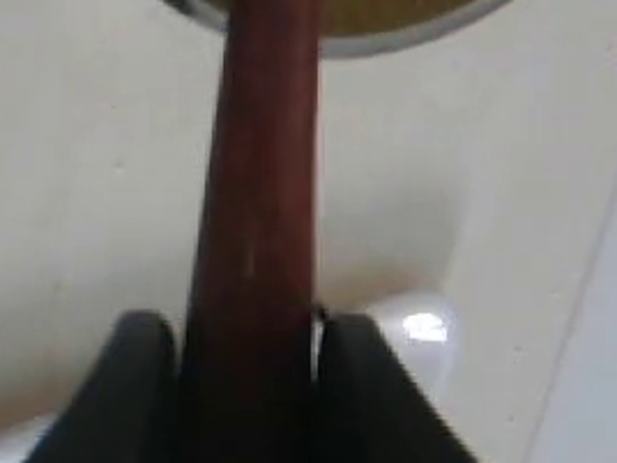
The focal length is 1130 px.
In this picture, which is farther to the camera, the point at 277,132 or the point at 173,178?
the point at 173,178

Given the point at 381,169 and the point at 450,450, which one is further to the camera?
the point at 381,169

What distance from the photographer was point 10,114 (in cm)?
20.2

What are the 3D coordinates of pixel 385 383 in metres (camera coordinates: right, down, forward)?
(0.007, 0.013, 0.103)

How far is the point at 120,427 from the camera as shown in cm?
9.3

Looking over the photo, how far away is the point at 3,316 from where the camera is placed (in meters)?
0.229

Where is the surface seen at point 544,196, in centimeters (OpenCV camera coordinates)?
(7.6, -1.1, 37.1)

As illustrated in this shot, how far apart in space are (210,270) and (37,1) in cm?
10.3

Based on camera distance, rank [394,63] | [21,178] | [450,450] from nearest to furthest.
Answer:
[450,450]
[21,178]
[394,63]

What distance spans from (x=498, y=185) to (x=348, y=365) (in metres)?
0.246

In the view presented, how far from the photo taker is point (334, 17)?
0.488 ft

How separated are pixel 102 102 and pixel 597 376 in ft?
0.922

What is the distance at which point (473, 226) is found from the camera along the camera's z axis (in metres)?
0.348

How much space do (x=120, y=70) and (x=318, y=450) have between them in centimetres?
12.6

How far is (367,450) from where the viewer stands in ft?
0.301

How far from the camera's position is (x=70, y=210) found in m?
0.226

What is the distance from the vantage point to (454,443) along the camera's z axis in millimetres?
95

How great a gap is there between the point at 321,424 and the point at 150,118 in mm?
135

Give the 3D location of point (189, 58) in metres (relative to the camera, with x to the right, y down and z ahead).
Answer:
(-0.024, -0.035, 0.226)

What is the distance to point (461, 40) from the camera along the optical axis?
11.40 inches

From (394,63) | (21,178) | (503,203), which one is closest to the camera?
(21,178)

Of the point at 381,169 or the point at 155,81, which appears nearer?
the point at 155,81
